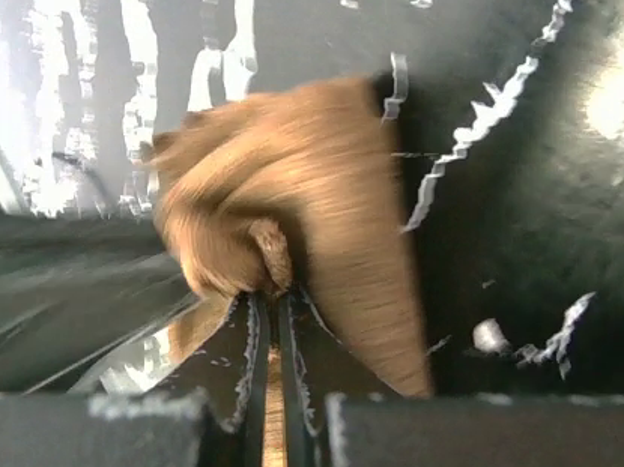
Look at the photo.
Q: Estimate how far from the lens pixel (531, 96) is. Roughly is fine. Answer in a sentence.
A: Seen from the camera, pixel (531, 96) lies at a depth of 10 centimetres.
Q: Tell me the distance between pixel (531, 96) and pixel (417, 185). Roughly is fine. Answer in a sentence.
A: Going straight from pixel (531, 96) to pixel (417, 185) covers 3 centimetres.
Q: How distant is pixel (495, 131) from pixel (468, 289)? Roughly is fine. Answer in a sentence.
A: The distance of pixel (468, 289) from pixel (495, 131) is about 3 centimetres.
Q: Give me the depth of pixel (468, 289). Roughly is fine. Answer in a sentence.
A: Looking through the camera, pixel (468, 289) is about 12 centimetres away.
Q: dist pixel (286, 247) to pixel (420, 35)? Roughly is fine. Answer in a sentence.
A: In the real scene, pixel (286, 247) and pixel (420, 35) are separated by 5 centimetres, point to point.
Q: Which one is more in the foreground, pixel (585, 231) or pixel (417, 185)? Answer in a sentence.
A: Between pixel (585, 231) and pixel (417, 185), the one that comes first in depth is pixel (585, 231).
Q: is the camera less than 23 centimetres away from pixel (495, 131)
Yes or no?
A: yes
